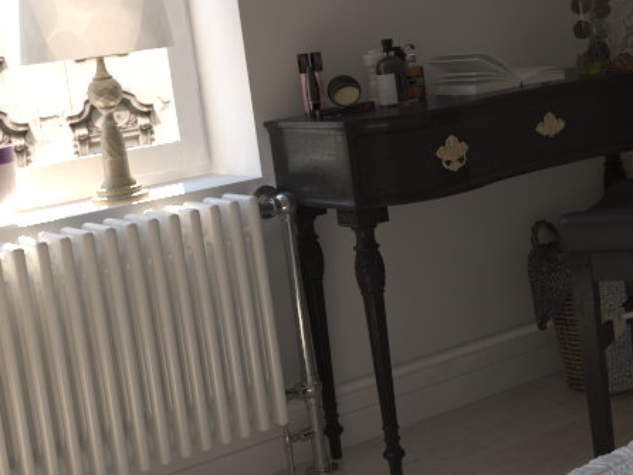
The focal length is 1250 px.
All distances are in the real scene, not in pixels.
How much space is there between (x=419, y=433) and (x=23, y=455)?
1.02m

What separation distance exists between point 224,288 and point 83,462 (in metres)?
0.46

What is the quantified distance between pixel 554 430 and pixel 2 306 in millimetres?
1329

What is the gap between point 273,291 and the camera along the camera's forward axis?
2988 millimetres

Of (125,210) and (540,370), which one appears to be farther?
(540,370)

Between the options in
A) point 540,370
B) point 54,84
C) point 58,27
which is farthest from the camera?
point 540,370

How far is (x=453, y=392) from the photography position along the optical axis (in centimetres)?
327

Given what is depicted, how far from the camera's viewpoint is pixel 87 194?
9.89 feet

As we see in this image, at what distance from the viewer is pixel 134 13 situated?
268 cm

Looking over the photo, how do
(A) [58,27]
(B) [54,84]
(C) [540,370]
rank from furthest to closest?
(C) [540,370] → (B) [54,84] → (A) [58,27]

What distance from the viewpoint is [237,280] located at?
2.77 m

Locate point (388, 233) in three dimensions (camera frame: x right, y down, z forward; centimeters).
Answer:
(18, -1, 314)

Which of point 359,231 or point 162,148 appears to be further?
point 162,148

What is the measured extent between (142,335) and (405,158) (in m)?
0.66

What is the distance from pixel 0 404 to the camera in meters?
2.60

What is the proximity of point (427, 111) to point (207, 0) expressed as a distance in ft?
2.23

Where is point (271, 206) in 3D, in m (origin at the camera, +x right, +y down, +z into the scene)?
(-0.10, -0.07, 2.85)

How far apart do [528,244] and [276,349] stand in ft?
2.97

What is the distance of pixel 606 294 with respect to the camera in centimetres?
307

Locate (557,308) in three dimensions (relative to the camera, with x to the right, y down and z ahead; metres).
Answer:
(0.61, 0.18, 3.14)

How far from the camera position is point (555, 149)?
292 centimetres

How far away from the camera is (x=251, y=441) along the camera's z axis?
2980 mm

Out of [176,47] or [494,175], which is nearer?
[494,175]
